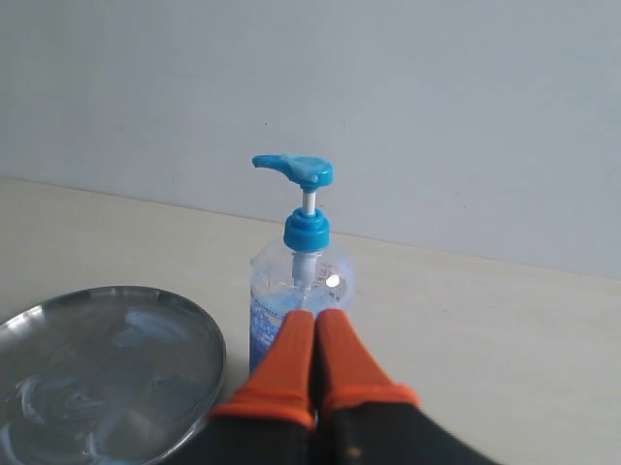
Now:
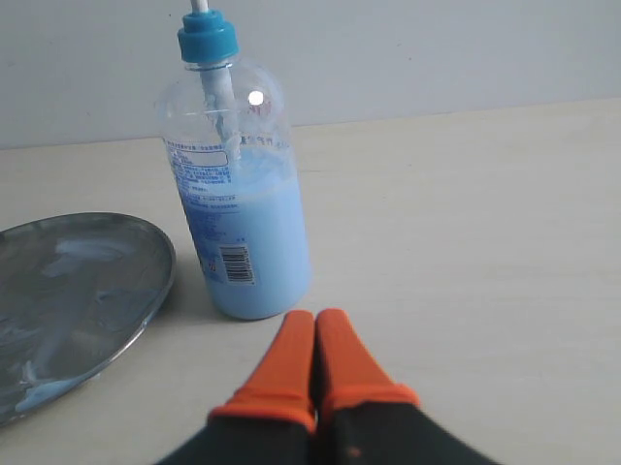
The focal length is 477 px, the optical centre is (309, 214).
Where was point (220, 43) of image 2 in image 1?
[317, 241]
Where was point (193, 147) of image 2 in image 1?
[275, 314]
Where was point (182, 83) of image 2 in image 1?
[279, 259]
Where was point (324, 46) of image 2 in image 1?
[390, 178]
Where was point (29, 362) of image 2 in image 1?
[92, 434]
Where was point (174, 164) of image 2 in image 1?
[254, 315]
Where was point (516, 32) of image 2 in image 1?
[566, 207]
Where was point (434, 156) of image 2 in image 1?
[468, 304]
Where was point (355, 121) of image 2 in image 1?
[403, 242]
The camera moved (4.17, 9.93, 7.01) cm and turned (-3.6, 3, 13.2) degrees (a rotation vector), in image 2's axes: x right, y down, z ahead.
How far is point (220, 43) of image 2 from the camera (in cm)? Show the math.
In image 1: (317, 241)
Lens distortion: small
Corrected for the turn = (317, 241) rotated by (3.6, -3, -13.2) degrees = (295, 212)
Shift in y = 212 - 43 = 169 px
Pixels from centre = 212 - 214 = -2 px
Depth = (focal length * move down - pixels from centre * move ahead) / shift = (477 * 9.93 - (-2) * 7.01) / 169 = (4736.61 - (-14.02)) / 169 = 4750.63 / 169 = 28.1 cm
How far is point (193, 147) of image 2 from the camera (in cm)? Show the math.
In image 1: (275, 314)
Lens distortion: small
Corrected for the turn = (275, 314) rotated by (3.6, -3, -13.2) degrees = (271, 292)
Shift in y = 292 - 147 = 145 px
Pixels from centre = 292 - 214 = 78 px
Depth = (focal length * move down - pixels from centre * move ahead) / shift = (477 * 9.93 - 78 * 7.01) / 145 = (4736.61 - 546.78) / 145 = 4189.83 / 145 = 28.9 cm
